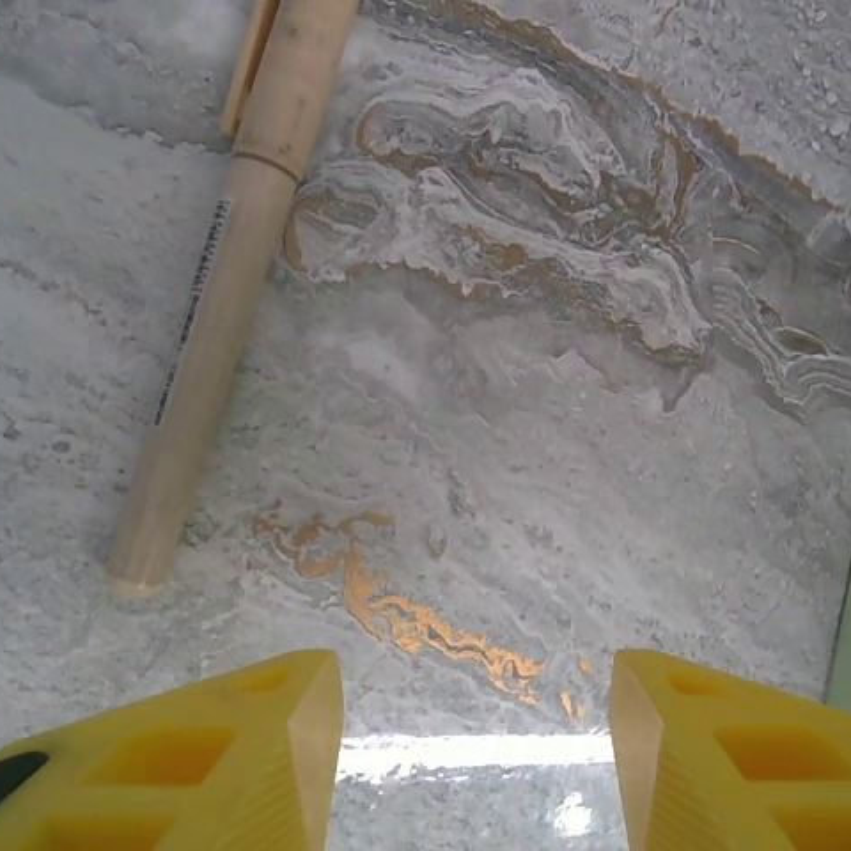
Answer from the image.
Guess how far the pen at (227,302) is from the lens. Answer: Roughly 4.8 inches.
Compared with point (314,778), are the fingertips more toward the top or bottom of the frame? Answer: Top.
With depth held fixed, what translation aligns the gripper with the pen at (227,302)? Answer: Left 1.7 inches, then up 1.5 inches.
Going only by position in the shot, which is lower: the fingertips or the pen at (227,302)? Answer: The fingertips.
